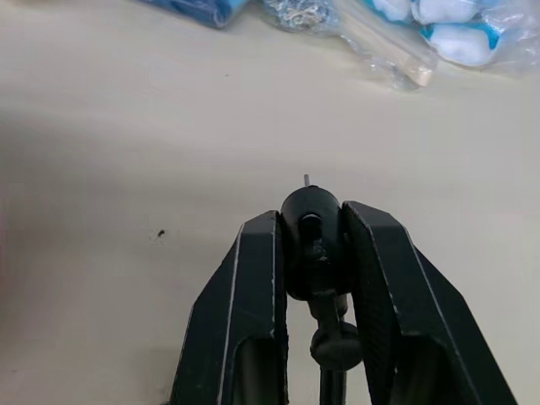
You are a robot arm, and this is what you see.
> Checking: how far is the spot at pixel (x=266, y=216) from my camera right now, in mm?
I'd estimate 96 mm.
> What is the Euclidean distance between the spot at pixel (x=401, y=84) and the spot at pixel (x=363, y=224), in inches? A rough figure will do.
approx 14 in
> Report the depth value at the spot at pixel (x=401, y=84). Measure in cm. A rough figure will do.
The camera is 40 cm from the spot at pixel (x=401, y=84).
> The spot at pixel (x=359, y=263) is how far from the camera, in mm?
Close to 83 mm.
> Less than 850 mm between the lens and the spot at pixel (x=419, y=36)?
Yes
